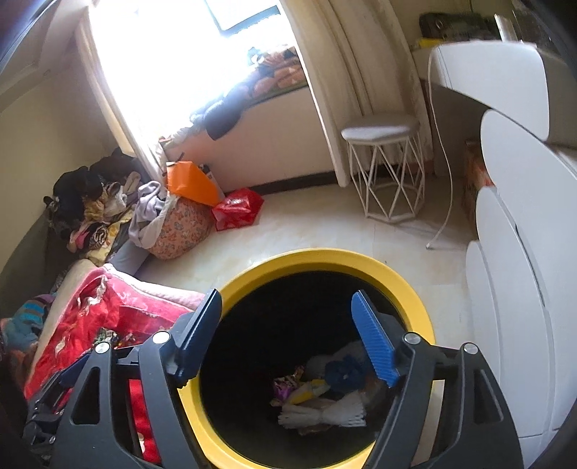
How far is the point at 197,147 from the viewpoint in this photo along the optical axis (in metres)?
1.480

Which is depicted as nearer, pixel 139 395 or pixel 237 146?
pixel 139 395

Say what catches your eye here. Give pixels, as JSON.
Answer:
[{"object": "white dresser", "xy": [523, 253]}]

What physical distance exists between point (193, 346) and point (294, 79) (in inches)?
49.86

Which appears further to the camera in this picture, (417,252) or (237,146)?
(237,146)

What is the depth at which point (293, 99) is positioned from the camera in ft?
3.493

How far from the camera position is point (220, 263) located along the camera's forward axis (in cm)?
125.0

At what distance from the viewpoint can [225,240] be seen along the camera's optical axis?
4.594 feet

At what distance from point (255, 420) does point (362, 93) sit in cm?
121.0

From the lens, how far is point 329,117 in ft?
2.884

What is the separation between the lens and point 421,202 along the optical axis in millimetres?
943

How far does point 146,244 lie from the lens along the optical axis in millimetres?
1339

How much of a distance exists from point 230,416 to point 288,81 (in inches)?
52.31

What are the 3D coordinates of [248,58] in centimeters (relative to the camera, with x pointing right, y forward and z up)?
(-23.6, 101.6, 110.0)

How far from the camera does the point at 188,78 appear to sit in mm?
1388

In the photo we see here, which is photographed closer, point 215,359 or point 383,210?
point 215,359

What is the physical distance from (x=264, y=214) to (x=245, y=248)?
11.80 inches

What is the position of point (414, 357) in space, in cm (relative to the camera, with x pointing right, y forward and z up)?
(4.5, 6.1, -4.3)
